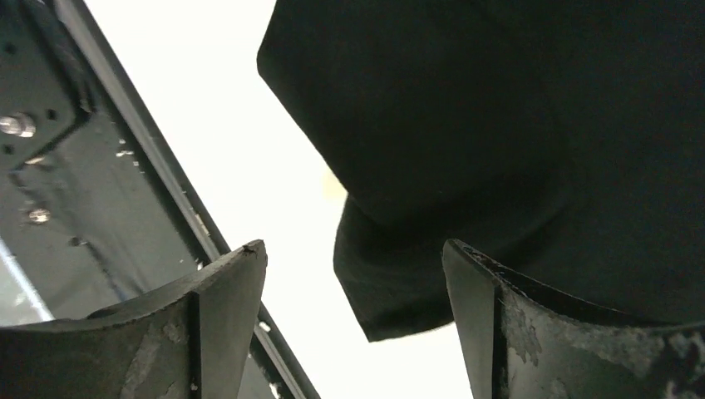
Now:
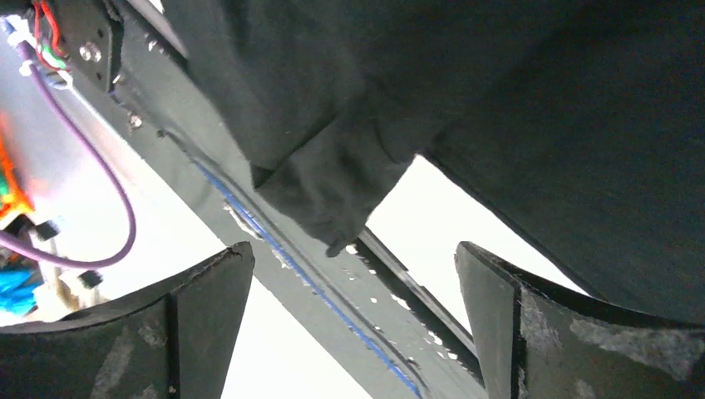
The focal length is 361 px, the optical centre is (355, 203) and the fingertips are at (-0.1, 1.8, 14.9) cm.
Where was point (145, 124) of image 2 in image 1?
[53, 223]
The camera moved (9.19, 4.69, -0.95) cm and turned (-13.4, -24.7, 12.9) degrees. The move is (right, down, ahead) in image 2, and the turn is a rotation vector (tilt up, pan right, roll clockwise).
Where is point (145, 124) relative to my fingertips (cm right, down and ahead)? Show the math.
Same point in image 1: (53, 223)
Lens distortion: small
Without the rotation = (53, 223) rotated by (13.4, 24.7, -12.9) degrees = (257, 180)
Parallax in x = 257 - 145 = 112 px
Pixels from centre = 257 - 355 = -98 px
Depth = (focal length * move right - pixels from centre * move ahead) / parallax = (361 * 9.19 - (-98) * (-0.95)) / 112 = (3317.59 - 93.1) / 112 = 3224.49 / 112 = 28.8 cm
Right of the camera ≈ -17.0 cm
Down from the camera ≈ -6.4 cm
Offset = (right, down, depth) - fingertips = (-17.0, -6.4, 28.8) - (-0.1, 1.8, 14.9) = (-16.9, -8.2, 13.9) cm
Between the fingers? no
